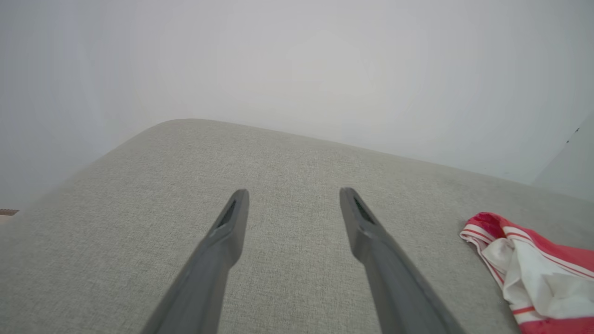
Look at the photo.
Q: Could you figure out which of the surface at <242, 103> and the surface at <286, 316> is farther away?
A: Out of the surface at <242, 103> and the surface at <286, 316>, the one further from the camera is the surface at <242, 103>.
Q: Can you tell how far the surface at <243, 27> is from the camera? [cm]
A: From the lens, the surface at <243, 27> is about 52.6cm away.
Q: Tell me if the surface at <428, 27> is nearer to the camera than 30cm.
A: nope
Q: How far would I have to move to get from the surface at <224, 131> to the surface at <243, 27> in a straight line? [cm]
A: The actual distance between the surface at <224, 131> and the surface at <243, 27> is close to 26.3cm.
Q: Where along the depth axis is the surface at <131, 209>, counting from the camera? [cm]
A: The surface at <131, 209> appears at a camera distance of 24.4cm.
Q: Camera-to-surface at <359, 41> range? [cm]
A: The surface at <359, 41> has a depth from the camera of 52.5cm.
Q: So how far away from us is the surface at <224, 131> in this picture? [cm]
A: The distance between the camera and the surface at <224, 131> comes out to 44.9cm.
